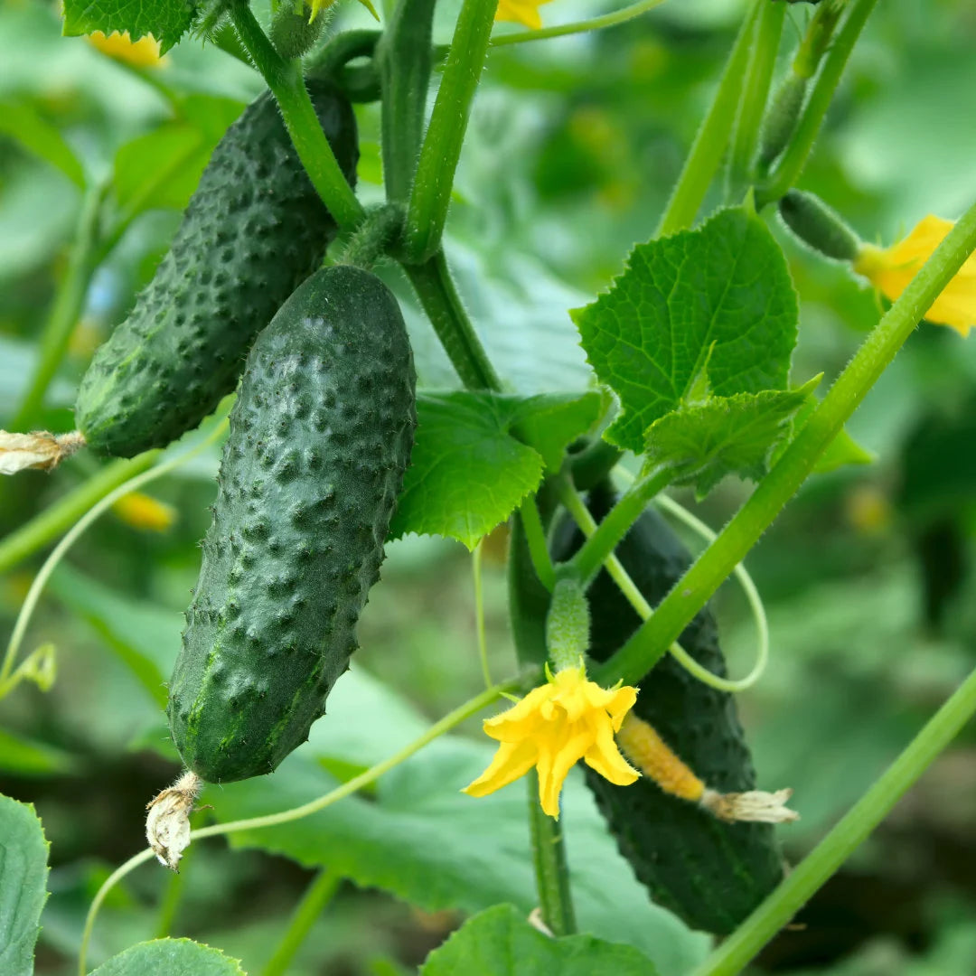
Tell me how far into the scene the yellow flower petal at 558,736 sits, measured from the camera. About 38.9 cm
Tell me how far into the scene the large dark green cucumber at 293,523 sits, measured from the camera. About 38.6 cm
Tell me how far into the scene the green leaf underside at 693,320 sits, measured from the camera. About 41.1 cm
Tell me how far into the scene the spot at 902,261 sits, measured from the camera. About 46.6 cm
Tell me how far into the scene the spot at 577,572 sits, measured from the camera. About 43.4 cm
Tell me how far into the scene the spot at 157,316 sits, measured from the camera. About 43.3 cm
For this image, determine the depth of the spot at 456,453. About 41.8 cm
